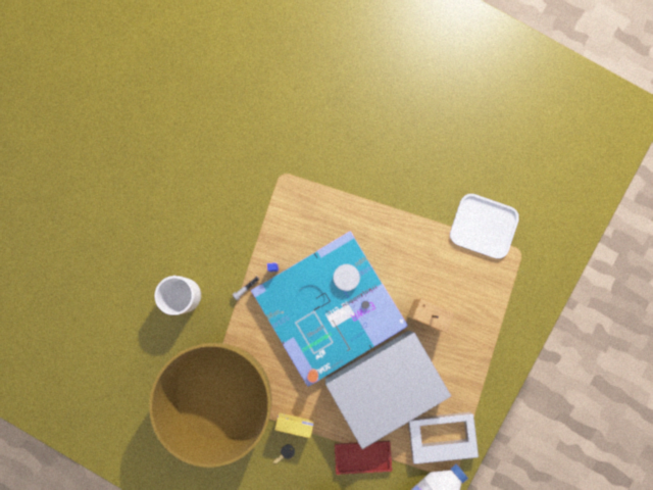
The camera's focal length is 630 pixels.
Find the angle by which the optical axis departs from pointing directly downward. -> 5°
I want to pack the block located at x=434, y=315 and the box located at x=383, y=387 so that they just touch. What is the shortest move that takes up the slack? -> 21 millimeters
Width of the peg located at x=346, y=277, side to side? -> 45 millimeters
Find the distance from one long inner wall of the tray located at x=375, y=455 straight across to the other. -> 42 millimeters
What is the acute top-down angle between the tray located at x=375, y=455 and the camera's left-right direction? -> 3°
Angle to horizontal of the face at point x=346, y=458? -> 0°
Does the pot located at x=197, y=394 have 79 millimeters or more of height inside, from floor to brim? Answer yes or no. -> yes
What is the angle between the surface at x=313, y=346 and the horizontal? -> 0°
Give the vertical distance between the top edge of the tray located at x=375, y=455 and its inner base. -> 8 millimeters
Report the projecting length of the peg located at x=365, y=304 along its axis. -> 8 millimeters
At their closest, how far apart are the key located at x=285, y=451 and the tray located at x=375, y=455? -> 69 millimeters
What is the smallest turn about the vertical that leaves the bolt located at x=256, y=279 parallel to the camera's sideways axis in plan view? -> 41°
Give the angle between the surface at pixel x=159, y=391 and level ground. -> 87°
